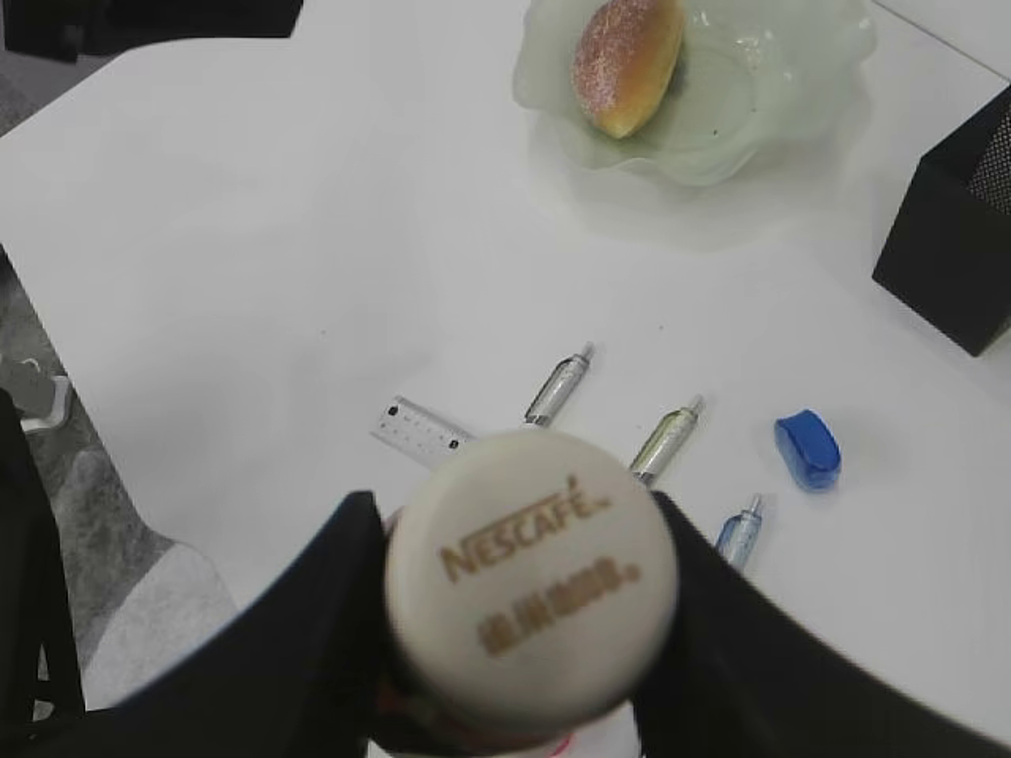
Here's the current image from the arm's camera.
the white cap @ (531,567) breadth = 32 mm
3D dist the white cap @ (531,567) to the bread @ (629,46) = 504 mm
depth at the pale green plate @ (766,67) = 546 mm
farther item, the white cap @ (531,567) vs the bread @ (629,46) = The bread
